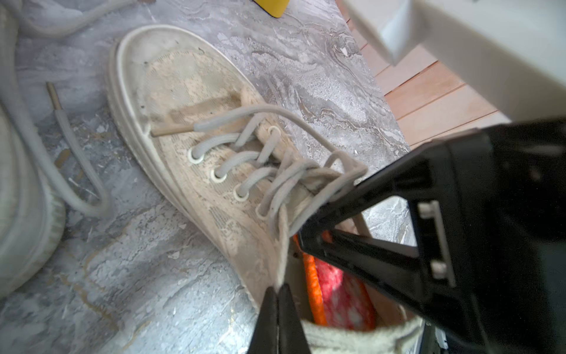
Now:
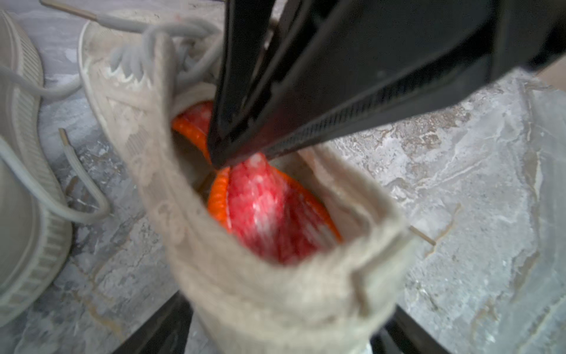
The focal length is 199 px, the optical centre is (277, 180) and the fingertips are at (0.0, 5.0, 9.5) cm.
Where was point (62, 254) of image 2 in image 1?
[58, 240]
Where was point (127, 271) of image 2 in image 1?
[121, 263]
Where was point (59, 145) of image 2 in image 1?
[45, 104]
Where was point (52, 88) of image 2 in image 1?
[37, 17]
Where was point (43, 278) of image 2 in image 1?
[40, 263]
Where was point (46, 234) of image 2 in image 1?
[50, 221]
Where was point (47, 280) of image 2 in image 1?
[41, 265]
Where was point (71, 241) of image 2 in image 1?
[64, 226]
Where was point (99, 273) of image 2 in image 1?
[92, 262]
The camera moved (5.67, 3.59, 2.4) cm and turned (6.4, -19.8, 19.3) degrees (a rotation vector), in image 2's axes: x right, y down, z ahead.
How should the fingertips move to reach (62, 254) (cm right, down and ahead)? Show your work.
Same point in image 1: (58, 240)
Lens distortion: small
Without the rotation = (58, 240) rotated by (-6.4, 19.8, -19.3) degrees = (191, 295)
Parallax in x = 191 - 62 = 129 px
Pixels from centre = 191 - 277 = -86 px
Depth = (focal length * move right - pixels from centre * move ahead) / parallax = (199 * 5.67 - (-86) * 2.4) / 129 = (1128.33 - (-206.4)) / 129 = 1334.73 / 129 = 10.3 cm
Right of the camera ≈ -11.2 cm
Down from the camera ≈ 3.6 cm
From the fingertips = (right, down, depth) - fingertips = (-11.2, 3.6, 10.3) - (0.0, 5.0, 9.5) = (-11.2, -1.4, 0.8) cm
Between the fingers? no
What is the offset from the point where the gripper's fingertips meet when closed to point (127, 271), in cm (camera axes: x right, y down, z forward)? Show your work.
Same point in image 1: (121, 263)
Lens distortion: small
Without the rotation = (121, 263) rotated by (-6.4, 19.8, -19.3) degrees = (238, 307)
Parallax in x = 238 - 127 = 111 px
Pixels from centre = 238 - 277 = -39 px
Depth = (focal length * move right - pixels from centre * move ahead) / parallax = (199 * 5.67 - (-39) * 2.4) / 111 = (1128.33 - (-93.6)) / 111 = 1221.93 / 111 = 11.0 cm
Right of the camera ≈ -8.4 cm
Down from the camera ≈ 4.7 cm
From the fingertips = (right, down, depth) - fingertips = (-8.4, 4.7, 11.0) - (0.0, 5.0, 9.5) = (-8.4, -0.3, 1.5) cm
Between the fingers? no
